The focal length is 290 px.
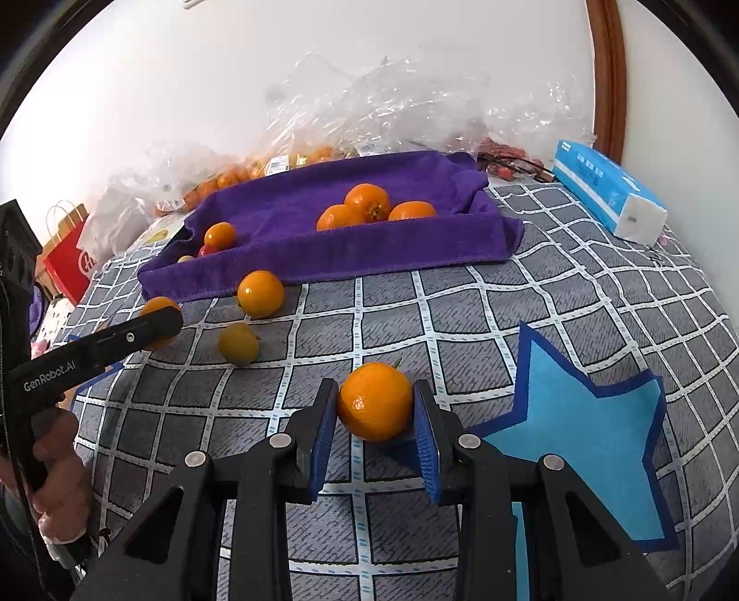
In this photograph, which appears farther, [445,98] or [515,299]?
[445,98]

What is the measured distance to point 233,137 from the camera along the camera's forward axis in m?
0.45

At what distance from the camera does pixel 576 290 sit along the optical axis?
0.530 feet

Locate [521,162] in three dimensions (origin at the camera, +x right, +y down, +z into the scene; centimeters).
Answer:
(21.3, -22.3, 33.2)

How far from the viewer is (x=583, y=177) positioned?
0.787 ft

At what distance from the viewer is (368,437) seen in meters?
0.10

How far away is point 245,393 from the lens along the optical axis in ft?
0.49

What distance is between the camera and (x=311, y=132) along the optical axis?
39.9 centimetres

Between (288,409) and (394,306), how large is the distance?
9.4 centimetres

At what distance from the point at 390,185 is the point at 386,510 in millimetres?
334

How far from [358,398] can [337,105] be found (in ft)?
1.55

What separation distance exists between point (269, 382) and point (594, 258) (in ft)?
0.86

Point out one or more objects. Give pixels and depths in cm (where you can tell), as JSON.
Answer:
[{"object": "blue tissue pack", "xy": [610, 192]}, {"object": "small mandarin", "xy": [375, 401], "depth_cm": 10.4}, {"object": "yellowish fruit", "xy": [239, 343], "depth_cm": 15.7}, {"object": "red paper bag", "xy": [69, 264]}]

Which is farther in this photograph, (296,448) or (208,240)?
(208,240)

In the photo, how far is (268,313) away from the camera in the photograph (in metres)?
0.19

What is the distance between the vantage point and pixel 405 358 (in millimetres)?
154

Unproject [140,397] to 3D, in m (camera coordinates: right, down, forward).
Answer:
(-0.168, 0.058, 0.146)

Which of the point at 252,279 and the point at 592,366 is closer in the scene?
the point at 592,366
